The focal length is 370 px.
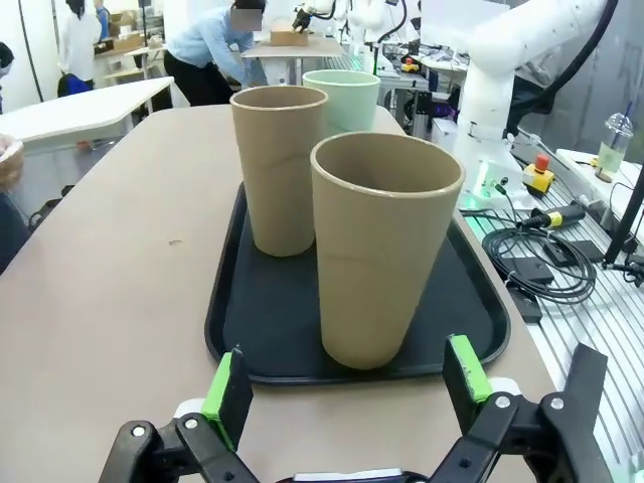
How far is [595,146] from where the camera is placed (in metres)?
2.545

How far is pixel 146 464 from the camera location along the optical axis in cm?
7.6

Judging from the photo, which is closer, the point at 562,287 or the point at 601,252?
the point at 562,287

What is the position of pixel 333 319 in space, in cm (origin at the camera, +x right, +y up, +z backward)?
(0.9, -5.0, -24.5)

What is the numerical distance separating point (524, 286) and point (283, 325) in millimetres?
428

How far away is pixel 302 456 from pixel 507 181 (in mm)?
775

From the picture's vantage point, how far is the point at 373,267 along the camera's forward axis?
0.195 m

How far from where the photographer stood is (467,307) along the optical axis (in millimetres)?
323

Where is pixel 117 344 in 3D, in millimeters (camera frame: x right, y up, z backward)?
(-178, -87, -277)

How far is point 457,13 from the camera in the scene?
1804mm

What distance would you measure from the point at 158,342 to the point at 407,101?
2.344 m

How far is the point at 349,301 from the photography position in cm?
22.0

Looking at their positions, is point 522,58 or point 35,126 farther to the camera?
point 35,126

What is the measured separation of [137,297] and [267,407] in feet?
0.573

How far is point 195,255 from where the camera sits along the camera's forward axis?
0.377 metres

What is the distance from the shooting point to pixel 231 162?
1.842 feet

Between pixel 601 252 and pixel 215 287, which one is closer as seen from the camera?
pixel 215 287
